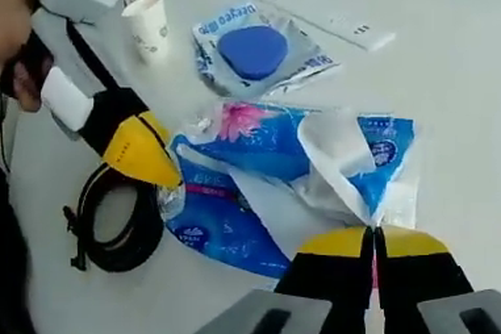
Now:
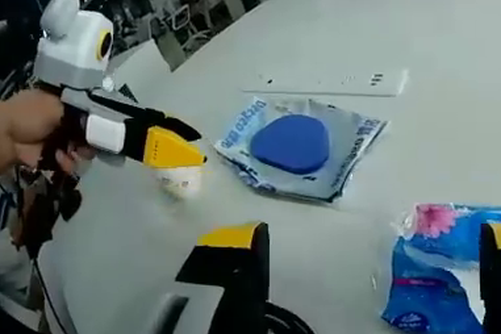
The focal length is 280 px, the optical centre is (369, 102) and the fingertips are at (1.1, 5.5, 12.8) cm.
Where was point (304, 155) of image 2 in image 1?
[253, 63]
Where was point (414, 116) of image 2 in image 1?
[370, 73]
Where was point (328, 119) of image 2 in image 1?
[294, 42]
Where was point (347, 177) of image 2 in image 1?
[268, 93]
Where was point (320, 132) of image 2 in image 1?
[280, 50]
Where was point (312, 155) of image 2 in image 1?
[259, 66]
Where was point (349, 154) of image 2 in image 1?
[286, 76]
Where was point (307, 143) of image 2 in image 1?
[262, 55]
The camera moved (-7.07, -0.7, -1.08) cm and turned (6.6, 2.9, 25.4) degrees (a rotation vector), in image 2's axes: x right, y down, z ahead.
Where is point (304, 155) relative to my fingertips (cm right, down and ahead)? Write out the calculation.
Same point in image 1: (253, 63)
Lens distortion: too large to triangulate
Depth by eye ≈ 29.1 cm
Right of the camera ≈ -7.0 cm
Down from the camera ≈ 5.7 cm
Offset = (right, down, depth) − fingertips = (-7.0, 5.7, 29.1) − (1.1, 5.5, 12.8) = (-8.1, 0.2, 16.3) cm
Between the fingers? no
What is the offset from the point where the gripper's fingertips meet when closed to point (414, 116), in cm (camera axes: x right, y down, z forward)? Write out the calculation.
Same point in image 1: (370, 73)
Lens distortion: small
Corrected for the turn = (370, 73) rotated by (-6.6, -2.9, -25.4) degrees = (351, 110)
Disparity in x = 351 − 414 = -63 px
Pixels from centre = 351 − 369 = -18 px
Depth = (focal length × move right − pixels from centre × move ahead) ÷ disparity = (280 × (-7.07) − (-18) × (-1.08)) ÷ (-63) = (-1979.6 − 19.44) ÷ (-63) = -1999.04 ÷ (-63) = 31.7 cm
Right of the camera = (x − centre x) × depth ÷ focal length = (414 − 369) × 31.7 ÷ 280 = 5.1 cm
Down from the camera = (y − centre y) × depth ÷ focal length = (116 − 102) × 31.7 ÷ 280 = 1.6 cm
Offset = (right, down, depth) − fingertips = (5.1, 1.6, 31.7) − (1.1, 5.5, 12.8) = (4.0, -3.9, 18.9) cm
Between the fingers? no
